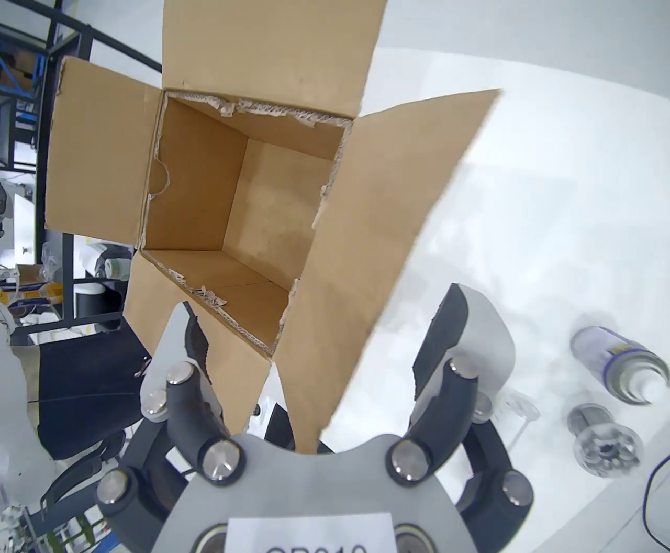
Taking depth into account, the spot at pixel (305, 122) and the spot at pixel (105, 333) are 96.6 cm apart.
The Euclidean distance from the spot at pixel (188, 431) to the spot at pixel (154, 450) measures 1.8 cm.
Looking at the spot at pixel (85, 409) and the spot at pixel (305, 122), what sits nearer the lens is the spot at pixel (305, 122).
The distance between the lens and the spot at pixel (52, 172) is 29.1 cm.
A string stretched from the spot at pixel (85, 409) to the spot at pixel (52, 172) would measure 71.7 cm.
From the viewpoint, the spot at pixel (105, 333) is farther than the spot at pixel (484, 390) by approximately 72.1 cm.
